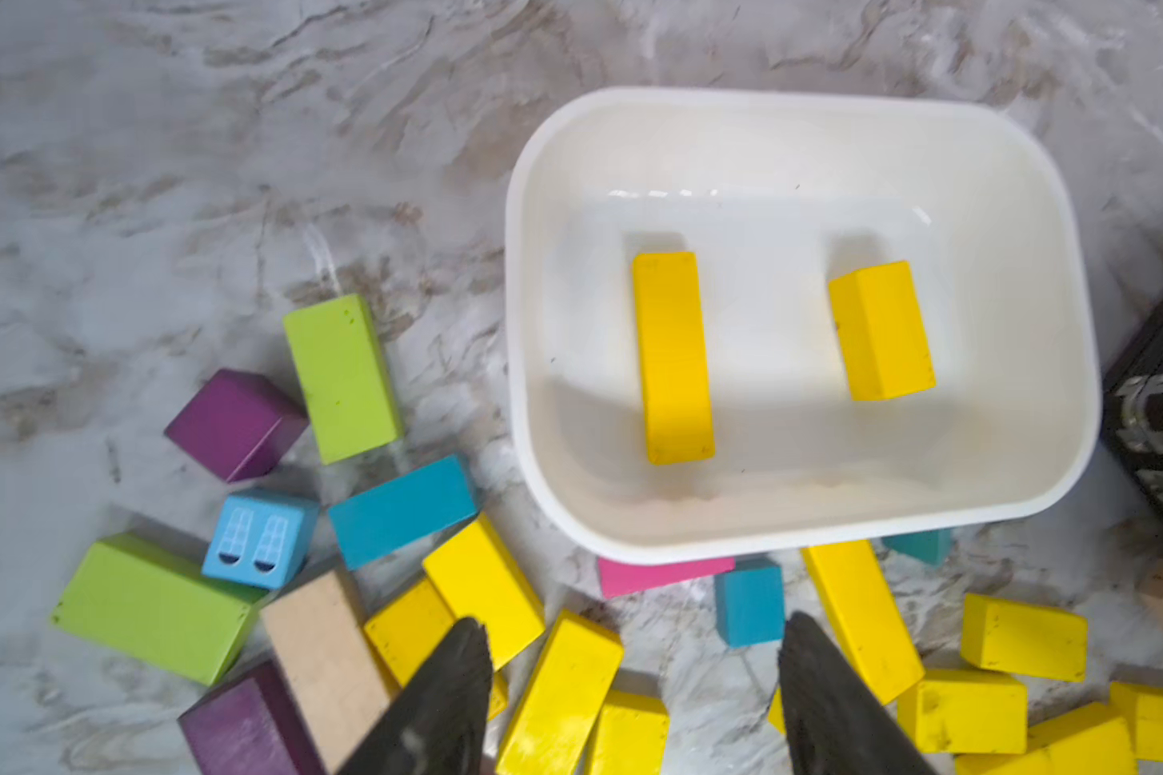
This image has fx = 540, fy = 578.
Operator: Of the short yellow block at (1022, 639) and the small teal cube at (265, 529), which sits deeper in the scene? Reply in plain English.
Robot: Measured from the camera, the farther of the short yellow block at (1022, 639) and the small teal cube at (265, 529) is the short yellow block.
Operator: What is the true 3D distance from the small teal cube at (265, 529) to the short yellow block at (1022, 639)? Roughly is fine. Reply in plain English.
Robot: The Euclidean distance from the small teal cube at (265, 529) to the short yellow block at (1022, 639) measures 0.34 meters.
